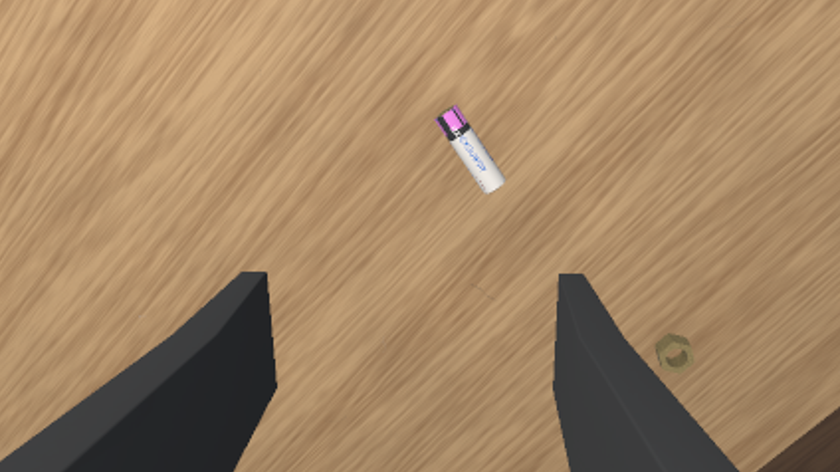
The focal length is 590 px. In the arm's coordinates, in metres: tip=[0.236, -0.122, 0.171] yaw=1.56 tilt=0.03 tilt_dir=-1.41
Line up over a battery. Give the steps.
Battery: pixel (470, 149)
Where the gripper would land: (466, 111)
Offset right in the picture ~ 0.002 m
Offset up in the picture ~ -0.018 m
Picture right, in the arm's axes = (cos(yaw), sin(yaw)) = (cos(1.56), sin(1.56)) = (0.011, 1.000)
Picture up, in the arm's axes = (-sin(yaw), cos(yaw)) = (-1.000, 0.011)
Move = offset right * picture right + offset up * picture up = 0.002 * (0.011, 1.000) + (-0.018) * (-1.000, 0.011) = (0.018, 0.002) m
New position = tip + move = (0.236, -0.122) + (0.018, 0.002) = (0.254, -0.120) m
Length of the move = sqrt(0.018**2 + 0.002**2) = 0.018 m
Lined up to begin with (within 0.02 m)? 0.018 < 0.02, so yes
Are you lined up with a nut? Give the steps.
Nut: pixel (674, 361)
Where the gripper would land: (466, 111)
Offset right in the picture ~ 0.126 m
Offset up in the picture ~ -0.151 m
Picture right, in the arm's axes = (cos(yaw), sin(yaw)) = (cos(1.56), sin(1.56)) = (0.011, 1.000)
Picture up, in the arm's axes = (-sin(yaw), cos(yaw)) = (-1.000, 0.011)
Move = offset right * picture right + offset up * picture up = 0.126 * (0.011, 1.000) + (-0.151) * (-1.000, 0.011) = (0.152, 0.124) m
New position = tip + move = (0.236, -0.122) + (0.152, 0.124) = (0.388, 0.002) m
Length of the move = sqrt(0.152**2 + 0.124**2) = 0.196 m
Lined up (within 0.02 m)? 0.196 >= 0.02, so no
